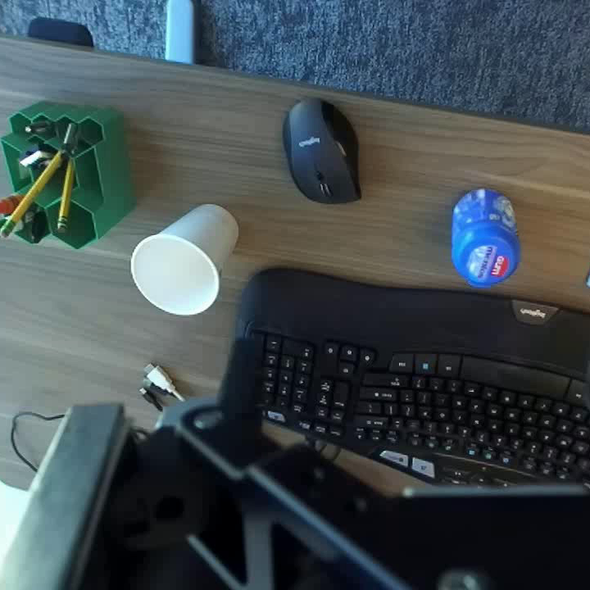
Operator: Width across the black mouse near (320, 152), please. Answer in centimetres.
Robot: 6.9 cm
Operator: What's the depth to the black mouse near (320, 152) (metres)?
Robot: 0.549 m
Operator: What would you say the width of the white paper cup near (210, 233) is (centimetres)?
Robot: 11.2 cm
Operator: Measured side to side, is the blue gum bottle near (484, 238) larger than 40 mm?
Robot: yes
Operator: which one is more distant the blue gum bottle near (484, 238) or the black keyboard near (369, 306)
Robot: the black keyboard
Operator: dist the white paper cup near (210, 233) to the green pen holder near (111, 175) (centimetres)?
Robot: 12.5 cm
